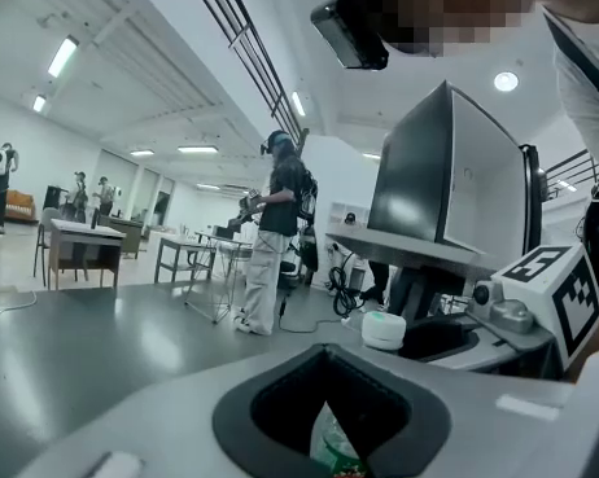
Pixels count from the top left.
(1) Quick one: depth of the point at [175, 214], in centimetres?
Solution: 588.7
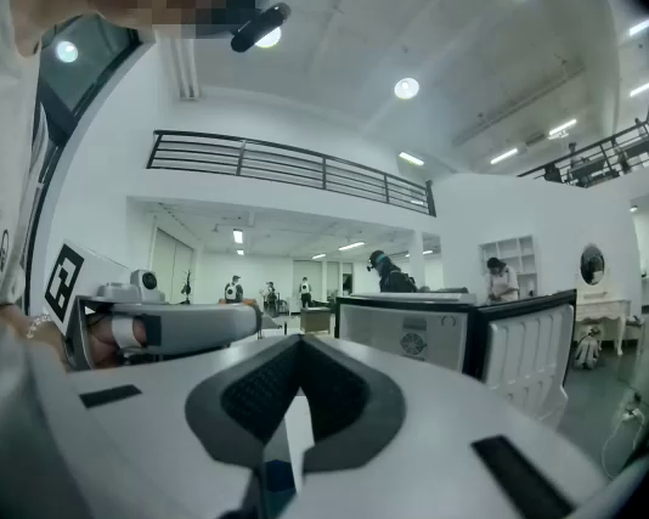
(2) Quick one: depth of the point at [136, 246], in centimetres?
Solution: 217.1
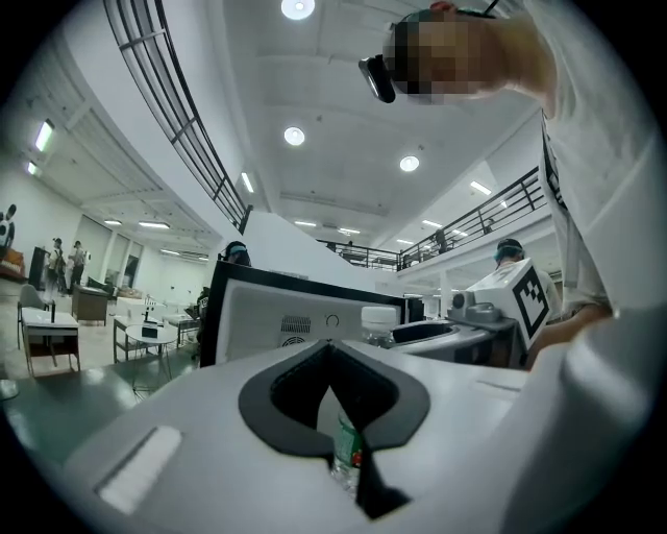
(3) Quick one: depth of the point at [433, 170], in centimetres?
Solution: 428.6
